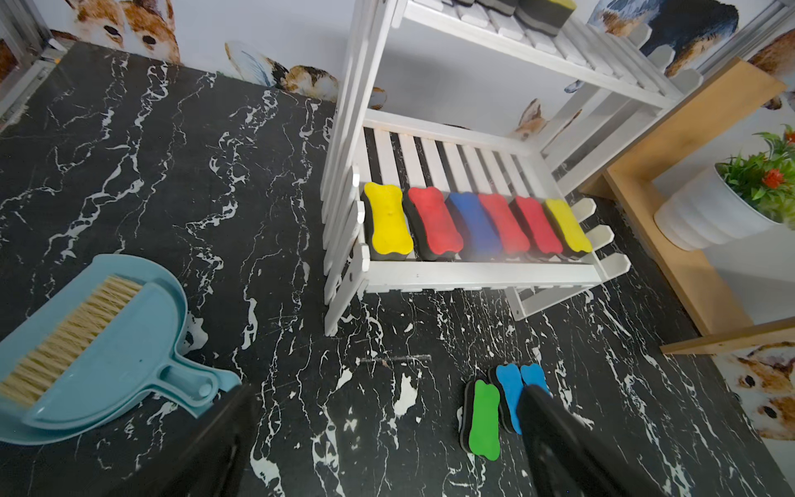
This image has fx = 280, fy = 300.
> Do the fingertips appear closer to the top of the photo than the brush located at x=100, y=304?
no
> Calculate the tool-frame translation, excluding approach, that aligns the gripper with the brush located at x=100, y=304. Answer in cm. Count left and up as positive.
[+27.3, -8.0]
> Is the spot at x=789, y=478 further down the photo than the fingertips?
yes
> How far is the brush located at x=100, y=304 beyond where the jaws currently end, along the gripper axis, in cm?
14.7
